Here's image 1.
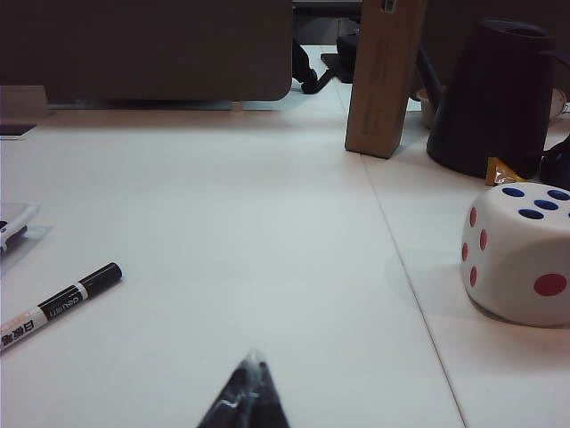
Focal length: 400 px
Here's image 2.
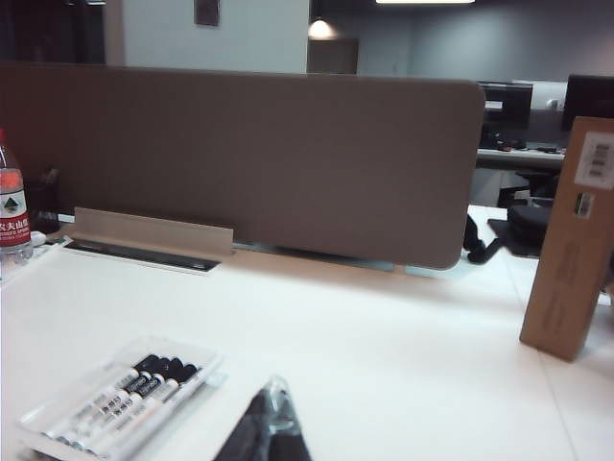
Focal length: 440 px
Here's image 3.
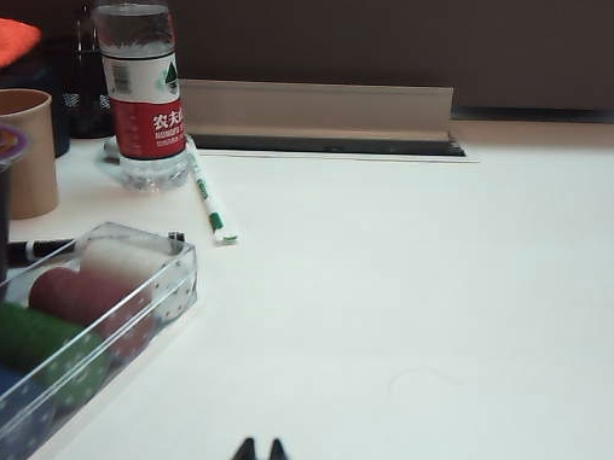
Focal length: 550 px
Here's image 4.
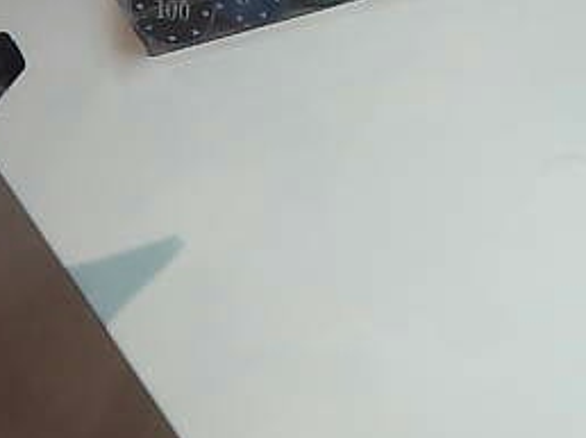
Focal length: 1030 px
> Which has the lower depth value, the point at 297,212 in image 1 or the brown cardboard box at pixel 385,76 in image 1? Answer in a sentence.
Between the brown cardboard box at pixel 385,76 in image 1 and the point at 297,212 in image 1, the nearer to the camera turns out to be the point at 297,212 in image 1.
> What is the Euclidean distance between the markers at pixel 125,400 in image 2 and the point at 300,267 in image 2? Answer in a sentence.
As the crow flies, the markers at pixel 125,400 in image 2 to the point at 300,267 in image 2 is 443 mm.
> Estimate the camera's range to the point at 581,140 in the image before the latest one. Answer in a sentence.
Looking through the camera, the point at 581,140 in the image before the latest one is about 695 mm away.
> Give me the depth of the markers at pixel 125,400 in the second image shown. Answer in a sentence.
The camera depth at the markers at pixel 125,400 in the second image shown is 408 mm.
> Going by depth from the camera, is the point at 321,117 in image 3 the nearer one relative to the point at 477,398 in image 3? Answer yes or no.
no
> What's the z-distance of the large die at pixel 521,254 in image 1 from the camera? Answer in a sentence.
The camera sees the large die at pixel 521,254 in image 1 at a depth of 277 mm.
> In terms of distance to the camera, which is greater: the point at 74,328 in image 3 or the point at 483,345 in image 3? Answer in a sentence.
Comparing the point at 483,345 in image 3 and the point at 74,328 in image 3, the more distant object is the point at 483,345 in image 3.
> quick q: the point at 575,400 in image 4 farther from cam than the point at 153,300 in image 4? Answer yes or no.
no
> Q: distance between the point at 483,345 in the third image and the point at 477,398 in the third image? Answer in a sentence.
The estimated distance from the point at 477,398 in the third image to the point at 483,345 in the third image is 48 mm.
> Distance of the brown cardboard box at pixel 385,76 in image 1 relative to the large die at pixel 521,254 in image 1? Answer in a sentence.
The straight-line distance between the large die at pixel 521,254 in image 1 and the brown cardboard box at pixel 385,76 in image 1 is 330 mm.
